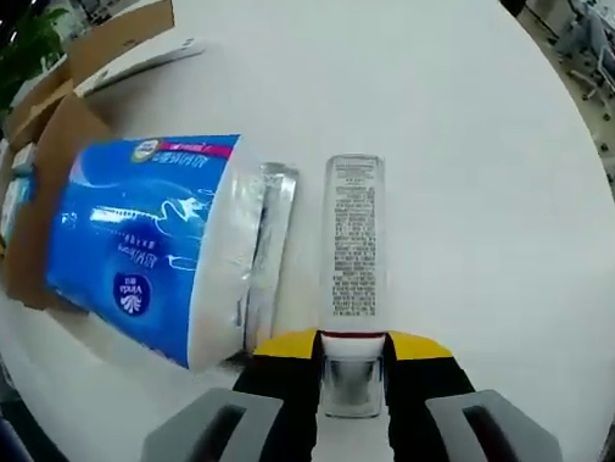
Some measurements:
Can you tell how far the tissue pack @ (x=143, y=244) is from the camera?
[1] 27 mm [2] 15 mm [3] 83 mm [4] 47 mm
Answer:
3
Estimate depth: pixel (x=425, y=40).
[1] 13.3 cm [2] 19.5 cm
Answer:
2
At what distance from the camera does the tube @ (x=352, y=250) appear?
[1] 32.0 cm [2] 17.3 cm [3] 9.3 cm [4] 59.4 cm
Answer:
3
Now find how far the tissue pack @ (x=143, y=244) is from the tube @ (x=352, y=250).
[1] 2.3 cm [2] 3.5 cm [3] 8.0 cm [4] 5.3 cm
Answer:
3
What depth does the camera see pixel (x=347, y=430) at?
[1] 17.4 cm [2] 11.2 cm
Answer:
2
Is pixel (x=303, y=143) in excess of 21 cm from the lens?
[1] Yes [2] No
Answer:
2
